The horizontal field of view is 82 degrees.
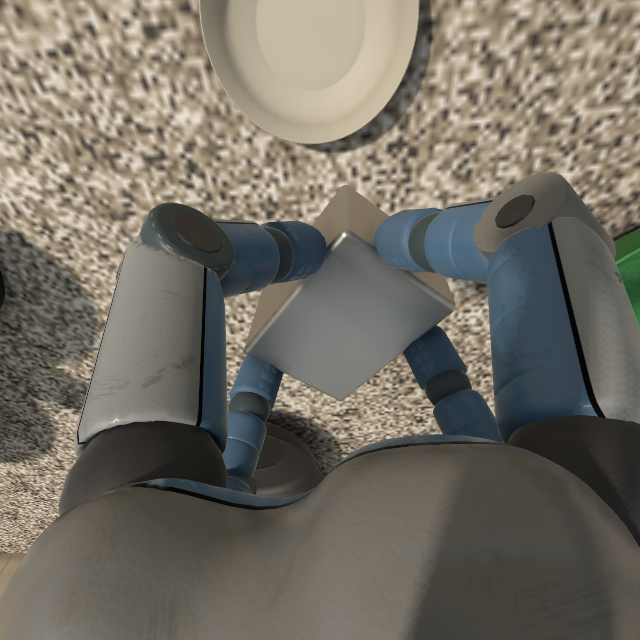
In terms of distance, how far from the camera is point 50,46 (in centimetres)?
46.5

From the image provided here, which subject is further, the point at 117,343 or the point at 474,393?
the point at 474,393

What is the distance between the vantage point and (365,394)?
87.6cm

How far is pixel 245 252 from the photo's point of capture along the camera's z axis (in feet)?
0.322

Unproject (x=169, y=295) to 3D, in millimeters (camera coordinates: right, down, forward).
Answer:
(-28, -5, 69)

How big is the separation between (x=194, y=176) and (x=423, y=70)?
352 millimetres

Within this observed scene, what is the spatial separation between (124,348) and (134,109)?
1.906ft

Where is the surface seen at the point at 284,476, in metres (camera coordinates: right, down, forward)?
(-0.105, 0.463, 1.088)

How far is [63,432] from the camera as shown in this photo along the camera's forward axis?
1.015 metres

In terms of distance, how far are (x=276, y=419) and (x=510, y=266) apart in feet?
3.053

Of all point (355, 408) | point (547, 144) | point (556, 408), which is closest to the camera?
point (556, 408)

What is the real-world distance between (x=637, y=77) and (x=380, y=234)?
58.0 cm

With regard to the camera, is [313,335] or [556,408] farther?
[313,335]

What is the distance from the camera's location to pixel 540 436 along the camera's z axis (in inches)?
1.96

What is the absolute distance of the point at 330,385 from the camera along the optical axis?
0.185 meters

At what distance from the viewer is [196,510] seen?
1.70 inches

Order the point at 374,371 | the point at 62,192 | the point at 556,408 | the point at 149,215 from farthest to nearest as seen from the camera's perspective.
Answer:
the point at 62,192 > the point at 374,371 > the point at 149,215 > the point at 556,408

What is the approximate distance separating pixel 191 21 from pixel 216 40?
54mm

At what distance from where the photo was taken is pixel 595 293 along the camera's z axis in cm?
5.7

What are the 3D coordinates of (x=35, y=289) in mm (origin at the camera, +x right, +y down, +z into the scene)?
(-547, -59, 708)

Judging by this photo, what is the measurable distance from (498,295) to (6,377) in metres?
1.129

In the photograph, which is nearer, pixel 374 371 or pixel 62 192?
pixel 374 371

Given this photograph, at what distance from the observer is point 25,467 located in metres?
1.143
